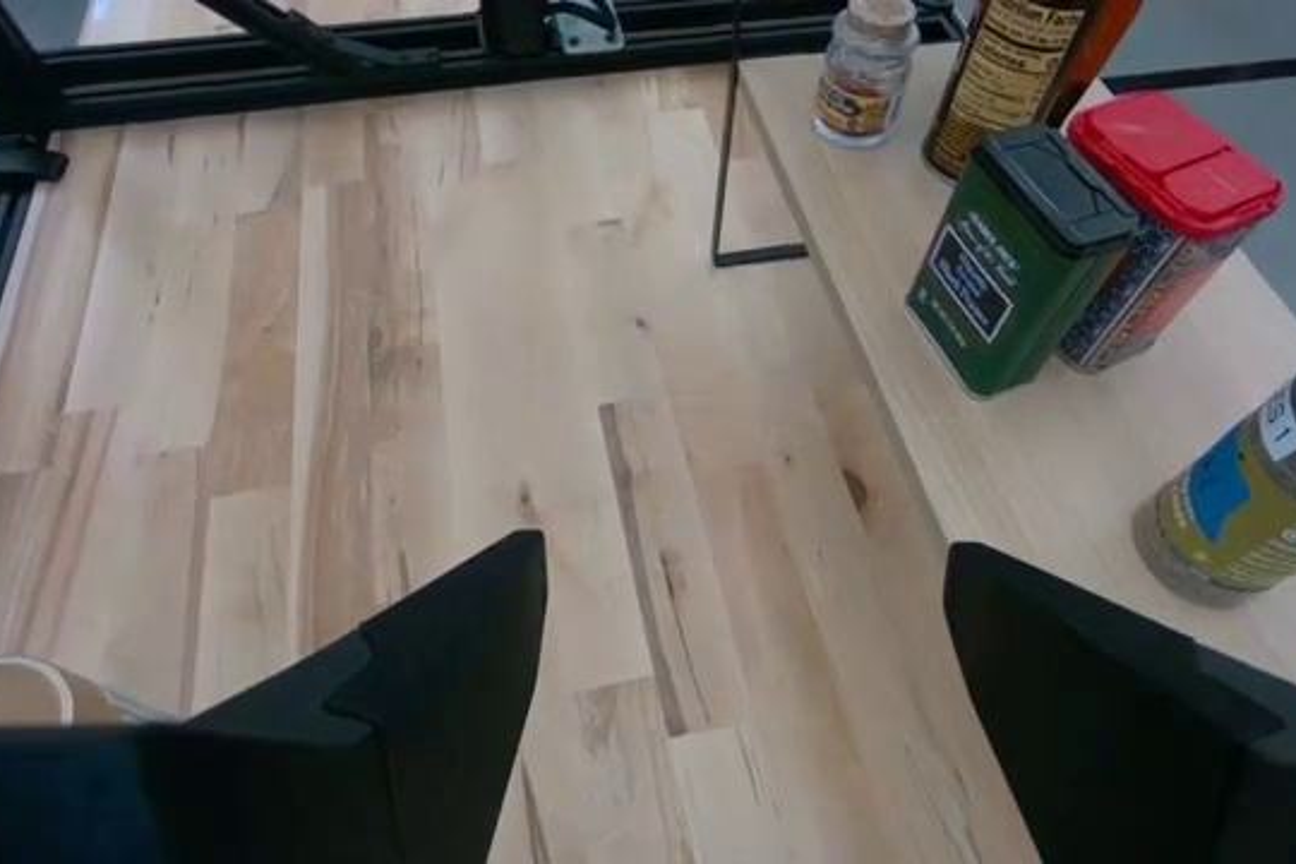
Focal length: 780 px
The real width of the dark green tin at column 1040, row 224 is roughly 2.3 inches.
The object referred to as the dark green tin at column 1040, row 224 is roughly 3.3 inches long.
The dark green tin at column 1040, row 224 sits 9.8 inches from the camera.
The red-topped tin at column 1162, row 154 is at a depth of 10.4 inches.
